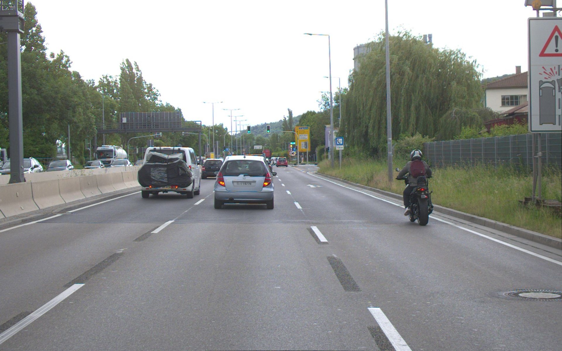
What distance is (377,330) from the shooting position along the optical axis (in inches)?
352

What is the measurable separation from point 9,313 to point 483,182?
27709 millimetres

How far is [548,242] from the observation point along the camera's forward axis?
17.7 meters

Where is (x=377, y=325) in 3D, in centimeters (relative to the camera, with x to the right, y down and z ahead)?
(91, 141, 925)

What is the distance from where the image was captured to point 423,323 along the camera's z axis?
9.35m

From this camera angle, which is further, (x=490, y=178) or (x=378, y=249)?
(x=490, y=178)

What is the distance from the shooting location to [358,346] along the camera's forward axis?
8180 millimetres

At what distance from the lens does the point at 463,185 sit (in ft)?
117

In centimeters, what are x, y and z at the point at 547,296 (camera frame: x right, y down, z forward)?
(304, 140, 1134)

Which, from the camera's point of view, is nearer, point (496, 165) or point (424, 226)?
point (424, 226)

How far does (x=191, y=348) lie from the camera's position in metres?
8.05

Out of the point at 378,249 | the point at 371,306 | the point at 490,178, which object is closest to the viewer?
the point at 371,306

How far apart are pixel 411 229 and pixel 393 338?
1301 cm

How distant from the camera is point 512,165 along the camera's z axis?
116 ft

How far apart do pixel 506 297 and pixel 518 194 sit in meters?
15.5

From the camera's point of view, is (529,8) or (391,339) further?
(529,8)

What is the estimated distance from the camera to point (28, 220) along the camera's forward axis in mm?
22703

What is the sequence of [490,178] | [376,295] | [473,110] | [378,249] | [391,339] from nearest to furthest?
[391,339] → [376,295] → [378,249] → [490,178] → [473,110]

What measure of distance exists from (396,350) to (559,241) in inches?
394

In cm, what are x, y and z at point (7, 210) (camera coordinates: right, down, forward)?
(-625, 87, 2310)

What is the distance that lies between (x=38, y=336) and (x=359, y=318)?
9.85 feet

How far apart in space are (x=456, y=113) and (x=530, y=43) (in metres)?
55.6

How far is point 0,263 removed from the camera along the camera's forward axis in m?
14.2
